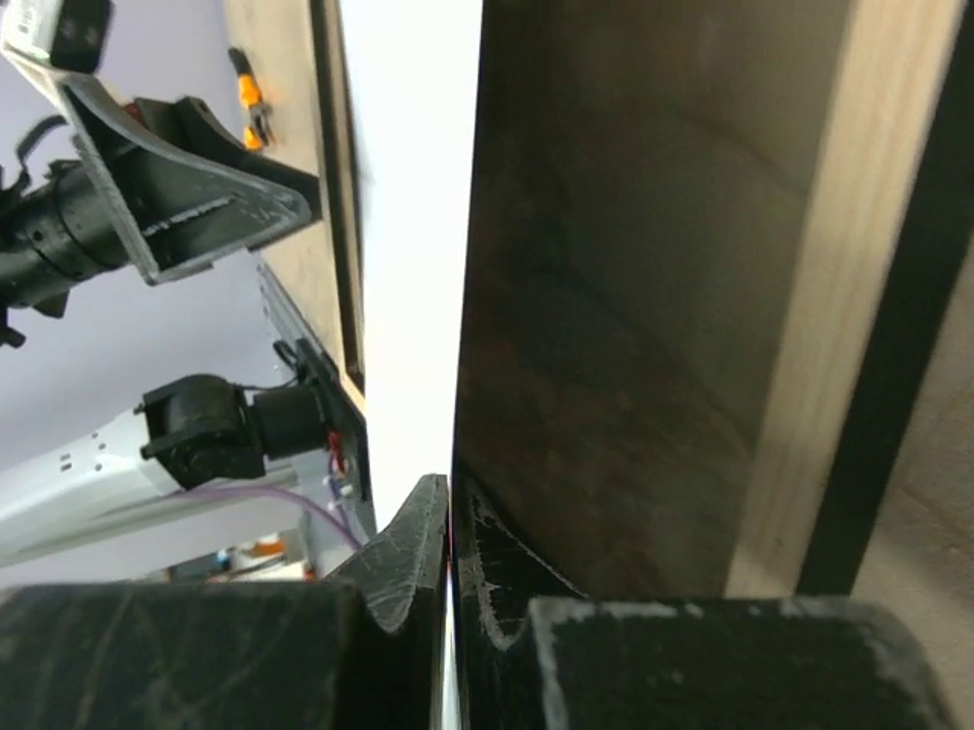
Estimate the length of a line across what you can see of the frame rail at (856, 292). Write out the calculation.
Actual size ≈ 2.8 cm
Edges: (796, 279), (944, 311)
Size in the image = √((944 - 796)² + (311 - 279)²) = 151 px
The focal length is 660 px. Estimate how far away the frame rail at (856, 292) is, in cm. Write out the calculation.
Distance from the camera = focal length × actual size / size in the image = 660 × 2.8 / 151 = 12.2 cm
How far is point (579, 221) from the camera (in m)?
0.20
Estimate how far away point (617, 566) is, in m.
0.22
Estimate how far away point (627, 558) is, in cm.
21.5
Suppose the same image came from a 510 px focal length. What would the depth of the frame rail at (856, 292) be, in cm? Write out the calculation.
Distance from the camera = focal length × actual size / size in the image = 510 × 2.8 / 151 = 9.5 cm
